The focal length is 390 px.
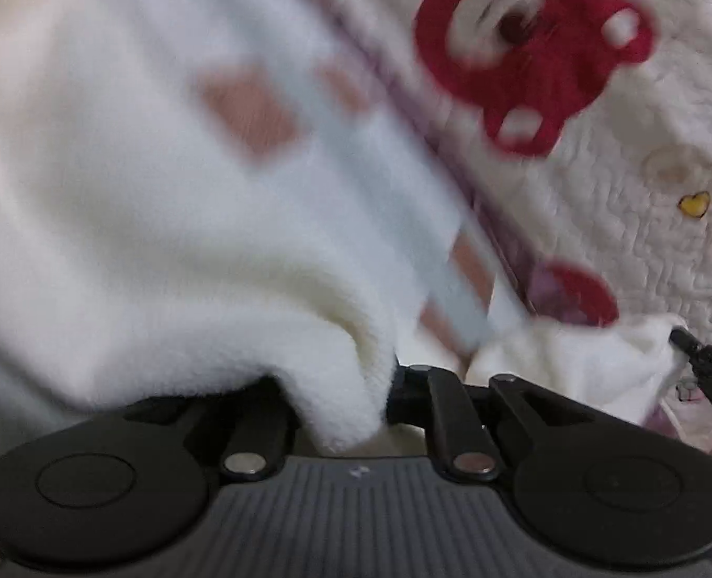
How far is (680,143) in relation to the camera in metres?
0.291

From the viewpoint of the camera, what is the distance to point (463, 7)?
1.037ft

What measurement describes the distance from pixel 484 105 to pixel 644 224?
23.1cm

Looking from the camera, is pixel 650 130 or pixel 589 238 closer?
pixel 650 130

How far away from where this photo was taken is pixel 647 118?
11.63 inches

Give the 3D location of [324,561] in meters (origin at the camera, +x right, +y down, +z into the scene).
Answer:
(-0.004, 0.037, 0.044)

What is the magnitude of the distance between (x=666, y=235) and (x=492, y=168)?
23.2 cm

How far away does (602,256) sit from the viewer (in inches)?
15.57

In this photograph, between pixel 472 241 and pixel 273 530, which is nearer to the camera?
pixel 273 530

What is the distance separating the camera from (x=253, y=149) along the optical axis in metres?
0.215

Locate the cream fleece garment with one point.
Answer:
(154,229)

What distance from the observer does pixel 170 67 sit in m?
0.183

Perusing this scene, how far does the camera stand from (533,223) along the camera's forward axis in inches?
16.09

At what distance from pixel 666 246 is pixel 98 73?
0.545 m

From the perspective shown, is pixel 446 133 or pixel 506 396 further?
pixel 446 133

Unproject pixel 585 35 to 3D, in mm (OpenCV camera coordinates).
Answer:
(232, -251, 281)

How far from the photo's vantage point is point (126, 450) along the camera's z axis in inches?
2.39

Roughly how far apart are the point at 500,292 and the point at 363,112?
245mm
